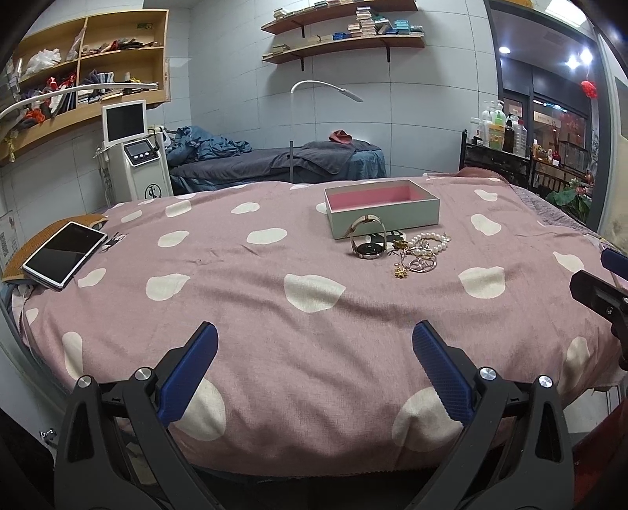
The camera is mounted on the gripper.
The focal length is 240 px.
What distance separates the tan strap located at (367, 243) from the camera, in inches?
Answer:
Around 14.3 inches.
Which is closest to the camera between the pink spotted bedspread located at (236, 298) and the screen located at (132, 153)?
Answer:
The pink spotted bedspread.
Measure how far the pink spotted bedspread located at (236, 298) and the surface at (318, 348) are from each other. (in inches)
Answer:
Around 4.4 inches.
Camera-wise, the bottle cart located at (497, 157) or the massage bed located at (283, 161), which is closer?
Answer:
The bottle cart.
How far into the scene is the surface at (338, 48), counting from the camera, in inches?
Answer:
Around 47.8 inches.
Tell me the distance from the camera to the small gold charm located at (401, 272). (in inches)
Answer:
Around 11.3 inches.
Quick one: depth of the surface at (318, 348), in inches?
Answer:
Around 7.9 inches.
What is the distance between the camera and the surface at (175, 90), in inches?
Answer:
Around 79.4 inches.
